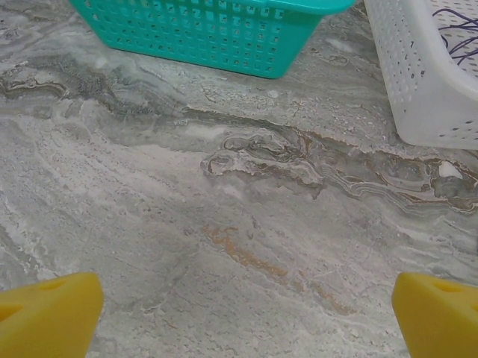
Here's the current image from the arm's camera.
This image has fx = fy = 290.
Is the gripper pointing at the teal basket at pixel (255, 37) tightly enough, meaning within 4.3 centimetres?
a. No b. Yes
a
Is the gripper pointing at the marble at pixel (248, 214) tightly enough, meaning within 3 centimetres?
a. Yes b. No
b
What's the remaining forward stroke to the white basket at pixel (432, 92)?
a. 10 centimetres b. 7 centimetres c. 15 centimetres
c
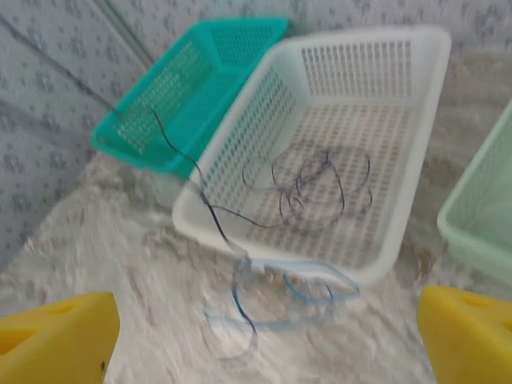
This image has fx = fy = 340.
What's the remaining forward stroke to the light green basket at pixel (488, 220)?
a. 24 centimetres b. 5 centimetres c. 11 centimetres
a
